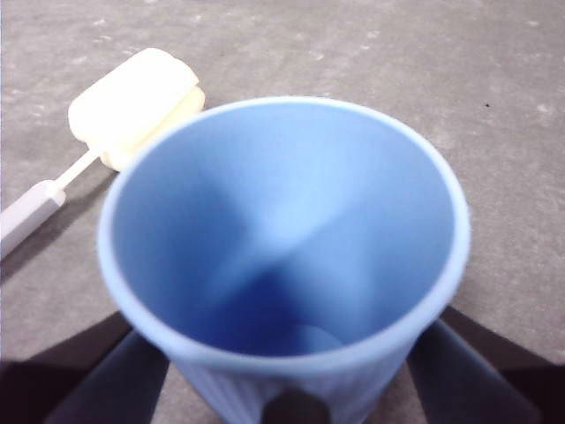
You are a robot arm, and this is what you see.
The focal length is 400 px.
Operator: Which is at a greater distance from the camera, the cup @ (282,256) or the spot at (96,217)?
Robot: the spot at (96,217)
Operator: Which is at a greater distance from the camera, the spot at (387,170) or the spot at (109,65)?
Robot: the spot at (109,65)
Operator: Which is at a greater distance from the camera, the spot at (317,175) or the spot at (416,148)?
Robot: the spot at (317,175)
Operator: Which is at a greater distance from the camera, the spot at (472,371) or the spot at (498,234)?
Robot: the spot at (498,234)
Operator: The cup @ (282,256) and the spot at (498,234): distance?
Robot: approximately 139 millimeters
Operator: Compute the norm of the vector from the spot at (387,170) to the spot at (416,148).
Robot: approximately 13 millimeters
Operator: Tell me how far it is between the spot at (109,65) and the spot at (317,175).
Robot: approximately 307 millimeters
